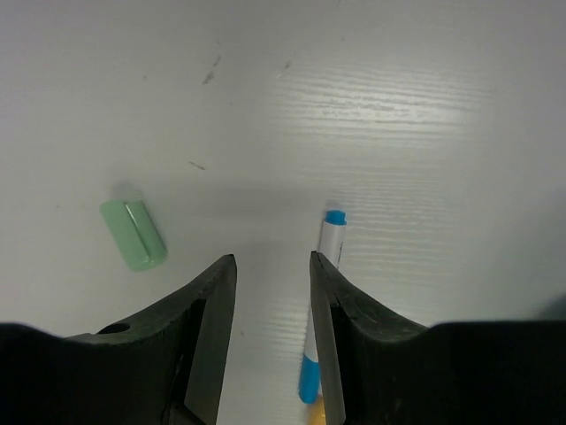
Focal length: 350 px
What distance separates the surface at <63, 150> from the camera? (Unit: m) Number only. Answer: 0.209
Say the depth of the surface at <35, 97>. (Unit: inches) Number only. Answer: 8.1
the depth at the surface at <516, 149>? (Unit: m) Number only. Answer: 0.197
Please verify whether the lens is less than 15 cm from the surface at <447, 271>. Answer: No.
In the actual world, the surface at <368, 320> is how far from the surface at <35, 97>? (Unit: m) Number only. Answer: 0.229
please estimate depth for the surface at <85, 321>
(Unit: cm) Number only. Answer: 22.6
